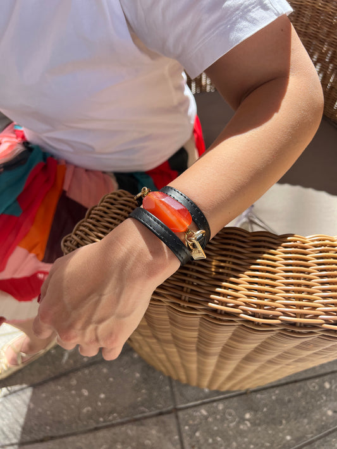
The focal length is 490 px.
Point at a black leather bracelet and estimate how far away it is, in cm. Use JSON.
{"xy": [162, 233], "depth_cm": 37.2}
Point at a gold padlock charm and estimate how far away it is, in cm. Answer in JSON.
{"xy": [195, 244], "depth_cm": 37.7}
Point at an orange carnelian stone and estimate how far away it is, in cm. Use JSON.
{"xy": [167, 211], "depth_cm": 37.2}
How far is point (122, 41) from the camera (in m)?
0.42
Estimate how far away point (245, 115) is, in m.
0.40
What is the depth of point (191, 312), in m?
0.40
